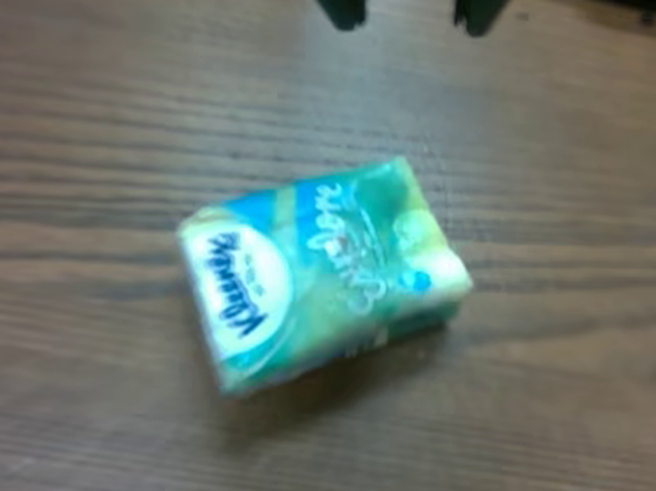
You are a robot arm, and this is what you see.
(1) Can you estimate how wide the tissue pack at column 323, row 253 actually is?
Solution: Roughly 71 mm
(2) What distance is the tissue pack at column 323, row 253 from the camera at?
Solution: Roughly 159 mm
